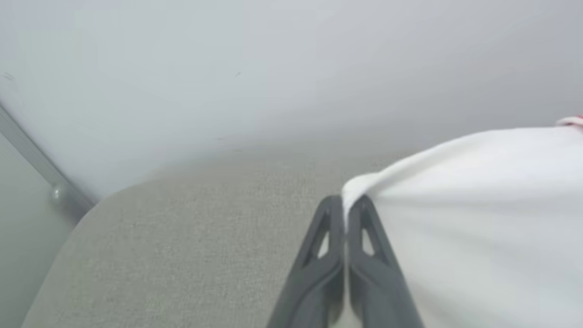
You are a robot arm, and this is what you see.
Which is closer to the camera if you compare the surface at (60, 64) and the surface at (475, 36)?
Answer:
the surface at (475, 36)
What distance separates the surface at (9, 227) from the camera in centimeters?
Answer:
61.9 cm
What distance separates the surface at (353, 59) from the surface at (250, 46) in centimeters?
Answer:
13.6 cm
Camera distance of the surface at (250, 46) in centimeters?
Answer:
52.4 cm
Along the viewing direction, how far away is the surface at (357, 93) in centimeters?
Answer:
55.5 cm
what's the real distance the surface at (357, 93) to the surface at (581, 16)
Use centimeters.
Answer:
31.5 cm
